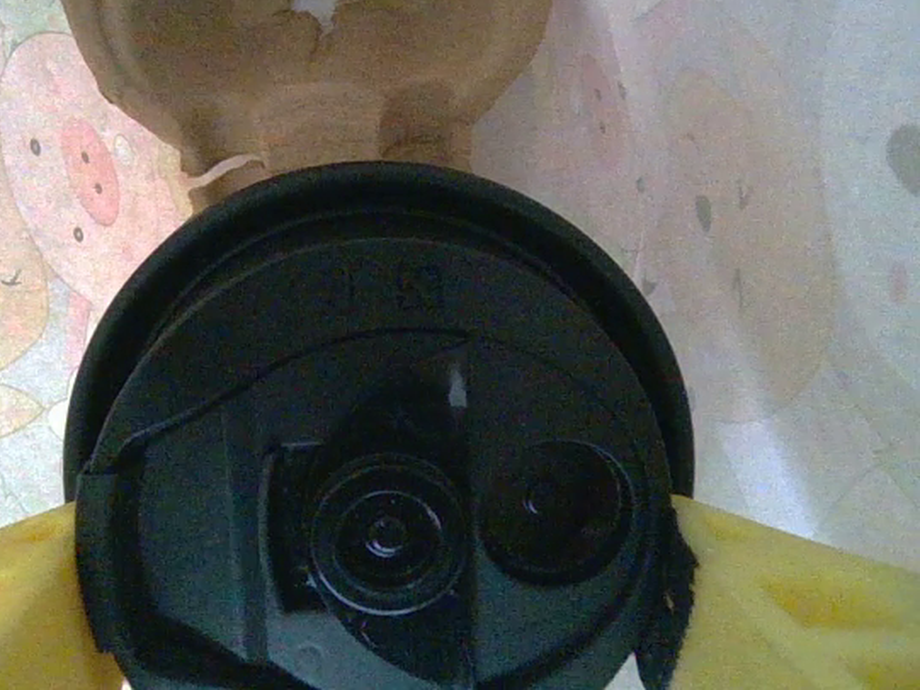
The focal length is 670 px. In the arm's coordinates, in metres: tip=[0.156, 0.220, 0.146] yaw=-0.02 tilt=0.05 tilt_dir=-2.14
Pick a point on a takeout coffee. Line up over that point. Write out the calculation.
Takeout coffee: pixel (376, 367)
Going straight down, the gripper lands at: (378, 536)
Gap right in the picture ~ -0.001 m
Gap up in the picture ~ 0.029 m
Picture right, in the arm's axes = (cos(yaw), sin(yaw)) = (cos(-0.02), sin(-0.02)) = (1.000, -0.020)
Picture up, in the arm's axes = (-sin(yaw), cos(yaw)) = (0.020, 1.000)
Move = gap right * picture right + gap up * picture up = -0.001 * (1.000, -0.020) + 0.029 * (0.020, 1.000) = (0.000, 0.029) m
New position = tip + move = (0.156, 0.220) + (0.000, 0.029) = (0.156, 0.249) m
Length of the move = sqrt(0.000**2 + 0.029**2) = 0.029 m
Lined up before the move (within 0.02 m)? 0.029 >= 0.02, so no
